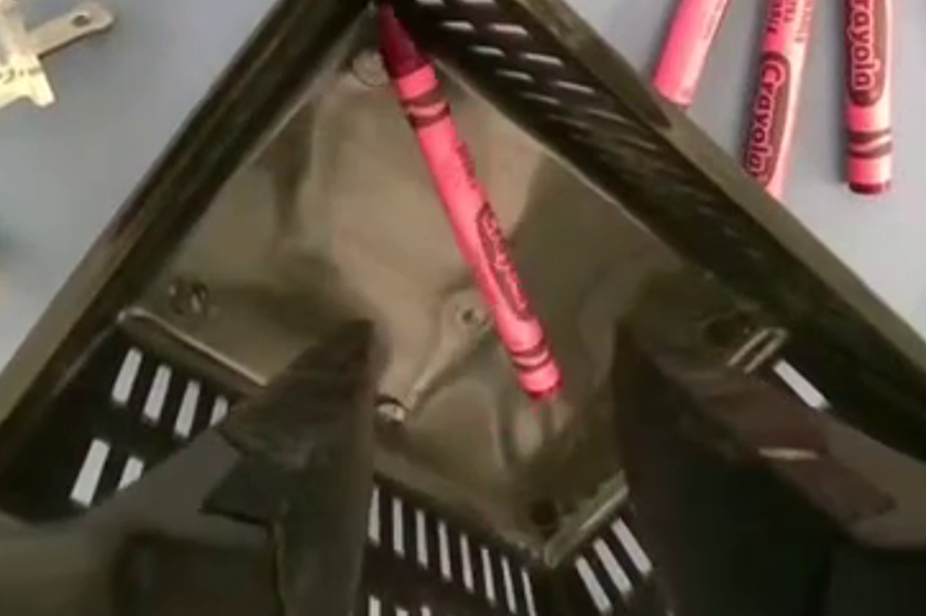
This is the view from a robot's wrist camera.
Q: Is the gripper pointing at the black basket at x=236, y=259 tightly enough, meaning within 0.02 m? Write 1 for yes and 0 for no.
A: 0
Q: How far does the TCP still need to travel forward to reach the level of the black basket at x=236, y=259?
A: 6.1 cm in the pointing direction.
